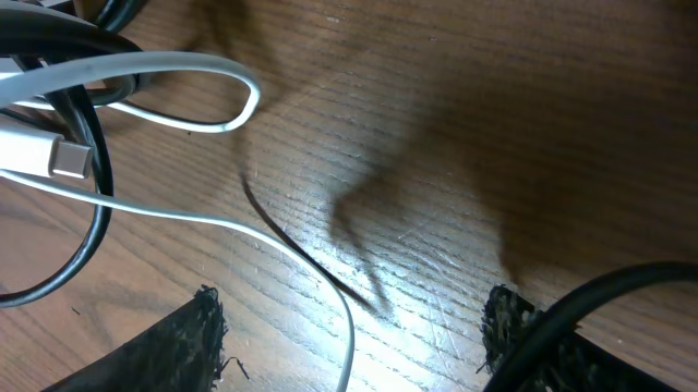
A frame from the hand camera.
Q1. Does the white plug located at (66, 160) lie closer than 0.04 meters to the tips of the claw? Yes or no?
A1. no

